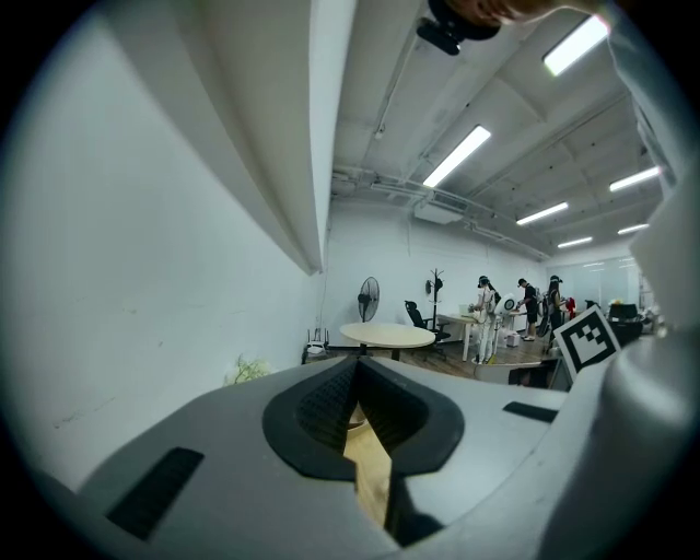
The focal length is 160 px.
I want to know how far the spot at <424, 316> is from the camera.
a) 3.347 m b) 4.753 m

a

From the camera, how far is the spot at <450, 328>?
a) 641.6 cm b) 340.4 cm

b

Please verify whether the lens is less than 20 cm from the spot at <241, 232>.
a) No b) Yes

a

